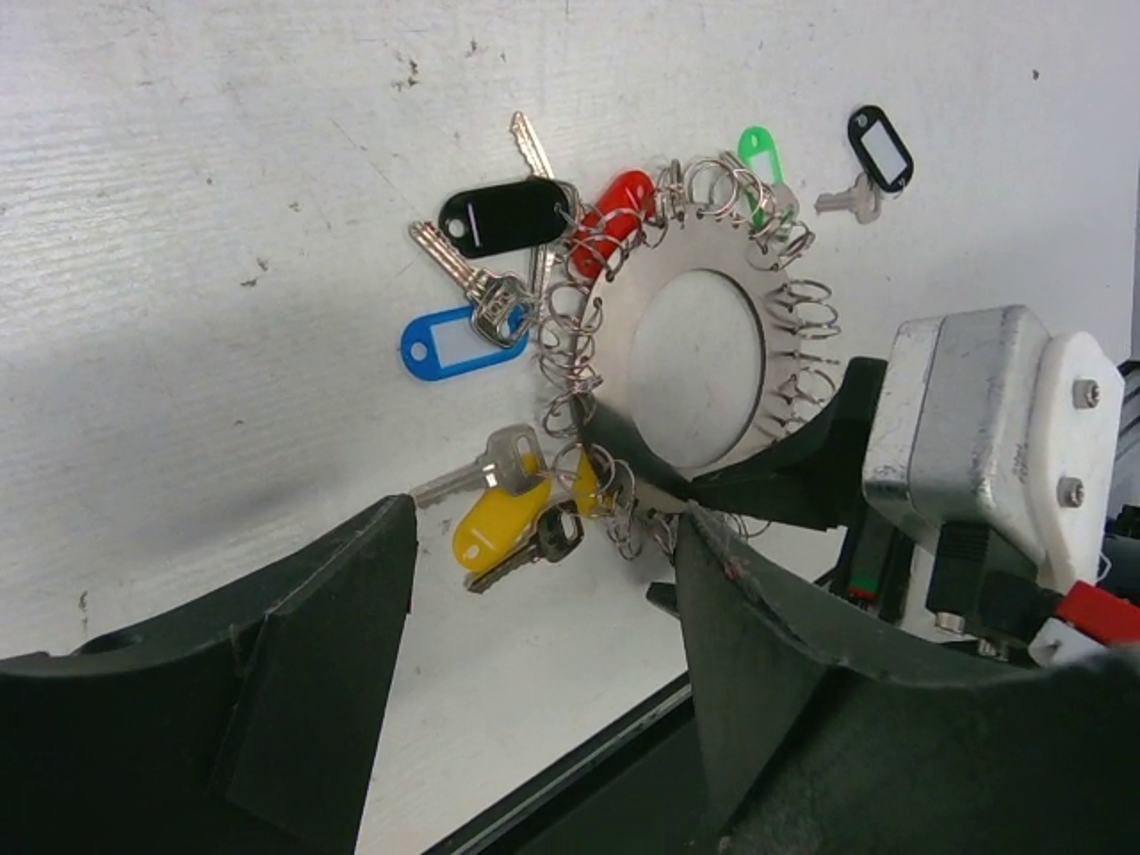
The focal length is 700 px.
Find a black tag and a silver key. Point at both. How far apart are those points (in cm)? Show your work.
Black tag: pixel (504, 218), depth: about 23.9 cm
Silver key: pixel (501, 467), depth: about 25.6 cm
Difference in the image plane: about 8.6 cm
Depth difference = 25.6 - 23.9 = 1.7 cm
Distance = sqrt(difference in the image plane^2 + depth difference^2) = sqrt(8.6^2 + 1.7^2) = 8.8 cm
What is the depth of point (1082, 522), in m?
0.122
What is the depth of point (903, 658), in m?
0.071
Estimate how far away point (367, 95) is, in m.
0.212
